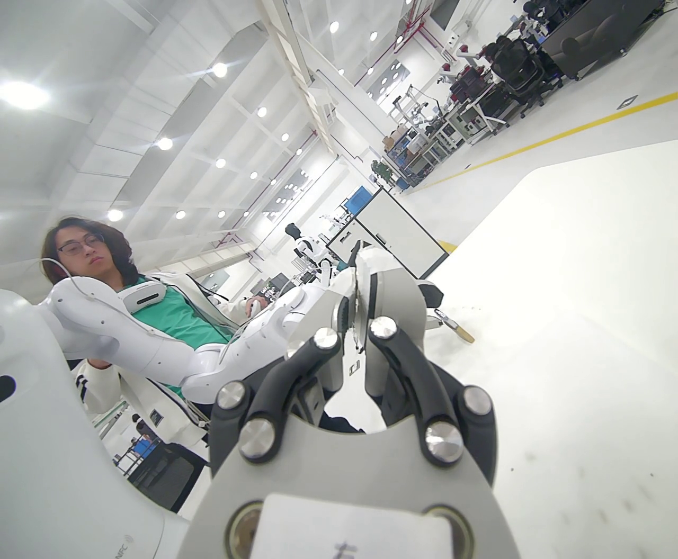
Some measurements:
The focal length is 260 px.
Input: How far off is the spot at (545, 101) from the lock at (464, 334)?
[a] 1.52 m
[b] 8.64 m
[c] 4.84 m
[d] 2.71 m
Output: [c] 4.84 m
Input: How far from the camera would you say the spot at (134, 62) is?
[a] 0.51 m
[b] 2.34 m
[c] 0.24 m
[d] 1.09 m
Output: [b] 2.34 m
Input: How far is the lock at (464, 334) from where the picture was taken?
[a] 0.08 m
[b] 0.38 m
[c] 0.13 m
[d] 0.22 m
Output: [b] 0.38 m
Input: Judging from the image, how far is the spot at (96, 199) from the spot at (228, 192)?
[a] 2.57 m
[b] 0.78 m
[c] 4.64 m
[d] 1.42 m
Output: [a] 2.57 m
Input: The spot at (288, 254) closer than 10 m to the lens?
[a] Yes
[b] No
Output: [a] Yes
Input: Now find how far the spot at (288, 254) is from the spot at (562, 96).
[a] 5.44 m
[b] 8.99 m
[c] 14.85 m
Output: [a] 5.44 m
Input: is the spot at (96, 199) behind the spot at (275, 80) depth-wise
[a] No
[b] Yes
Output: [a] No
